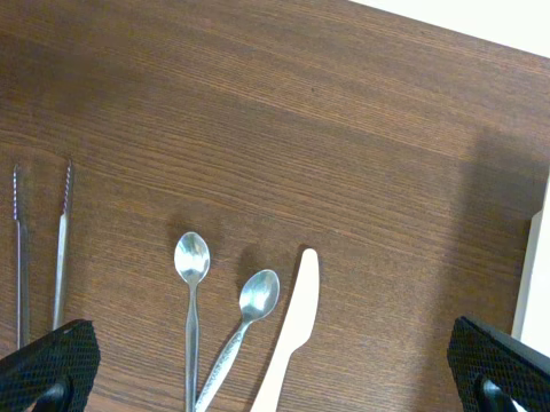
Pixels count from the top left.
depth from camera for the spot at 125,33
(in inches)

14.0 in

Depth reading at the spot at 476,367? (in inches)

3.3 in

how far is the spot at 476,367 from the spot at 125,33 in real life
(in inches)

15.3 in

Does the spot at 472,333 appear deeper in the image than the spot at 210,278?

No

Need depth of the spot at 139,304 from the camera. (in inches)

11.4 in

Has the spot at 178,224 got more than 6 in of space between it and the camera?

Yes

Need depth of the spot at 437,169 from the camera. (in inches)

13.7 in

